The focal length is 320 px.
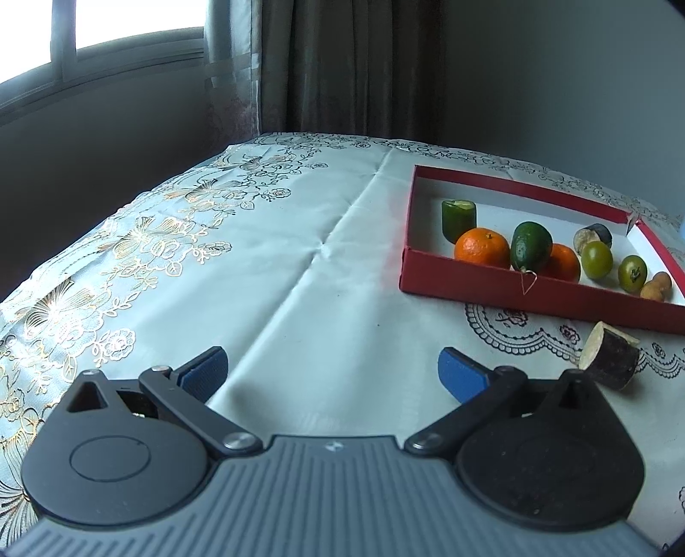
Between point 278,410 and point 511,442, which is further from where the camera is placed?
point 278,410

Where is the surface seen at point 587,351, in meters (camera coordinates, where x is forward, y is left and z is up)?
(0.149, -0.158, -0.049)

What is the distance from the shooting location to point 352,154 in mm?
470

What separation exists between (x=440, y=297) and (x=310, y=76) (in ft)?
2.099

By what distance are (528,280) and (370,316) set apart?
10.5cm

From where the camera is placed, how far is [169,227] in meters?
0.291

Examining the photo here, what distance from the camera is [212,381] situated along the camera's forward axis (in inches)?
4.91

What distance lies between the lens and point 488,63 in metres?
0.908

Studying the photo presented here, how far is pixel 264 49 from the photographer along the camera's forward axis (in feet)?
1.823

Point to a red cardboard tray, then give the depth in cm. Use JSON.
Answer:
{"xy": [513, 287], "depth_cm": 18.3}

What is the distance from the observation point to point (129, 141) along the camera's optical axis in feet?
1.952

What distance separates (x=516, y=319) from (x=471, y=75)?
3.902 feet

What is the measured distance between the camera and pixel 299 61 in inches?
24.09

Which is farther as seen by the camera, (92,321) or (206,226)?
(206,226)

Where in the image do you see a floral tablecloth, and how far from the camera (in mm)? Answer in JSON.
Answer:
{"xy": [257, 257], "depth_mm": 249}

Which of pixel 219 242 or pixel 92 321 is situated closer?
pixel 92 321

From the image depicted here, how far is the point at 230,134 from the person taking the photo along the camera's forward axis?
0.673 metres

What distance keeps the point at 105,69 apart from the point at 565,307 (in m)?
0.887

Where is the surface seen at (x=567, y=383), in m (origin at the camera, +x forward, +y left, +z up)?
(0.075, -0.072, -0.034)

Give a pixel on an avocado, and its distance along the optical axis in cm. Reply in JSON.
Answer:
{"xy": [531, 245], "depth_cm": 17.9}
